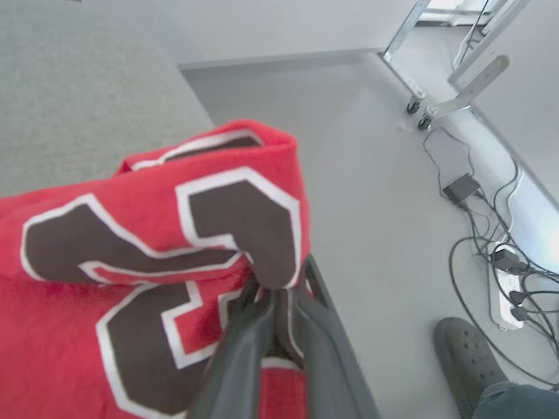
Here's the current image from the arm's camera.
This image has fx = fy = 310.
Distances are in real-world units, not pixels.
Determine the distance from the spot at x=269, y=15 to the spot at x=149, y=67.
Approximately 18.0 inches
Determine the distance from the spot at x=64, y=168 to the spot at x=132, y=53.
Approximately 6.7 inches
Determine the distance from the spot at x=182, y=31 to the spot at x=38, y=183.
Approximately 19.9 inches
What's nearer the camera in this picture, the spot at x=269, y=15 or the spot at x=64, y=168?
The spot at x=64, y=168
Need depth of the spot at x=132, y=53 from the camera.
Approximately 12.5 inches
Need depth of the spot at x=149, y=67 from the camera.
Approximately 12.3 inches
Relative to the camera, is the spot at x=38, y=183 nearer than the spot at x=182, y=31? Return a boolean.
True
